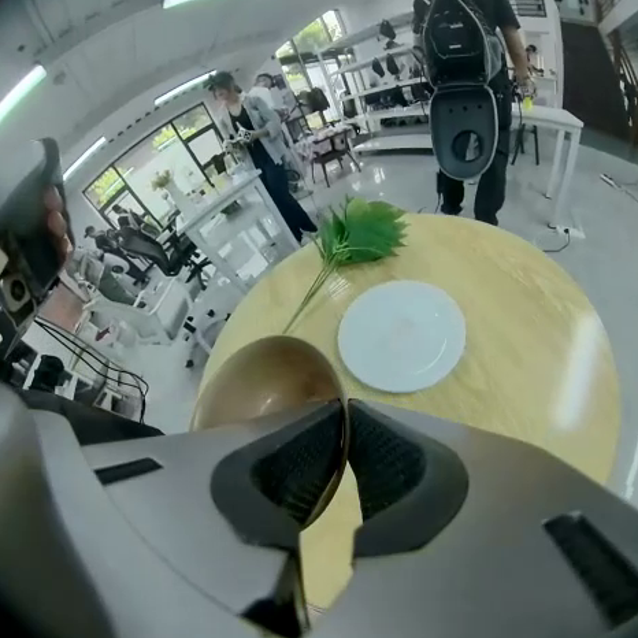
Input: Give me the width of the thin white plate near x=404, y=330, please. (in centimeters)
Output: Something like 15cm.
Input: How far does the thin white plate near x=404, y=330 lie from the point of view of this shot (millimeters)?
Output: Around 236mm.
